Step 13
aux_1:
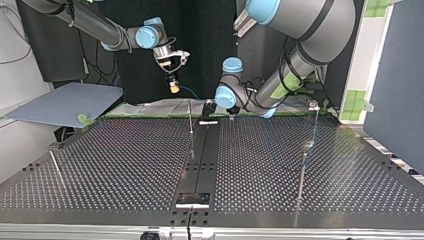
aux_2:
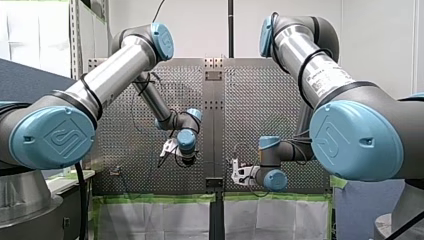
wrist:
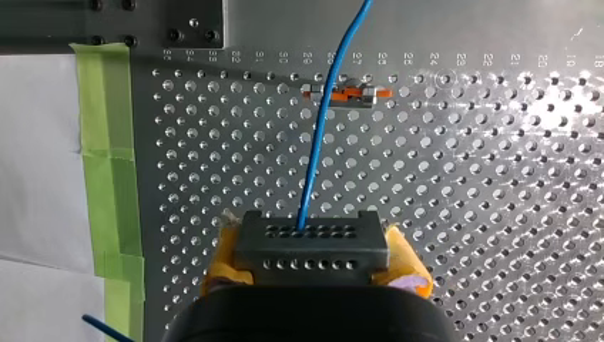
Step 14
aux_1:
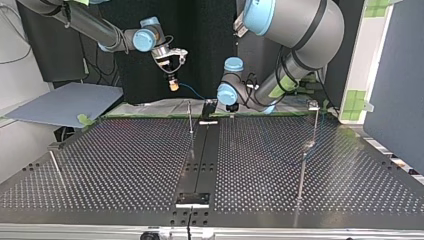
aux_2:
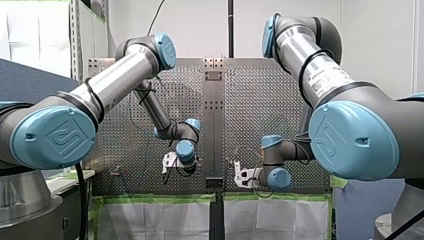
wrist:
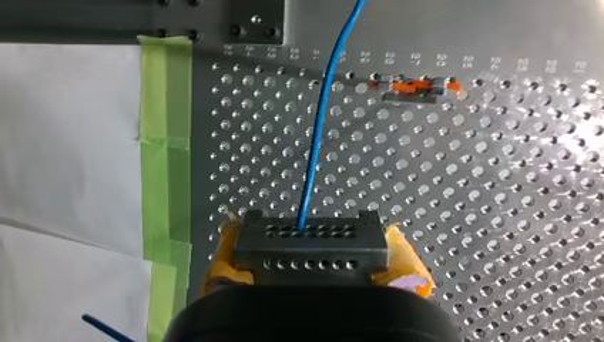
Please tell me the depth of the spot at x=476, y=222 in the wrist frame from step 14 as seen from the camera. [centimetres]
36 cm
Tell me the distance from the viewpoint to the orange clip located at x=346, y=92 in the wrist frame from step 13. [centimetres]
20 cm
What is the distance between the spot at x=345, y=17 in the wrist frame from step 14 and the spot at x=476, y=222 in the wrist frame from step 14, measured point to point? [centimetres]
20 cm
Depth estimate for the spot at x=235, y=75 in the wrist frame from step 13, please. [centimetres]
36 cm
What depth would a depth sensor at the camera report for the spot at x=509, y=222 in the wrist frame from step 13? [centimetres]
36 cm
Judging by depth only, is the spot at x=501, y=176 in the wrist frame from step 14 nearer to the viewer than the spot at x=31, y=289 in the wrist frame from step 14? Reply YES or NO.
YES
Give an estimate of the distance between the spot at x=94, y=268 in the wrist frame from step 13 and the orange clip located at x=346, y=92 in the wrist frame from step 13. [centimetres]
34 cm
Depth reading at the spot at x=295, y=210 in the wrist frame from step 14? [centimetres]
39 cm
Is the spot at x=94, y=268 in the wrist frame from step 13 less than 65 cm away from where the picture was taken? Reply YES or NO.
YES
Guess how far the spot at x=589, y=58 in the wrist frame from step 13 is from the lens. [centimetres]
32 cm
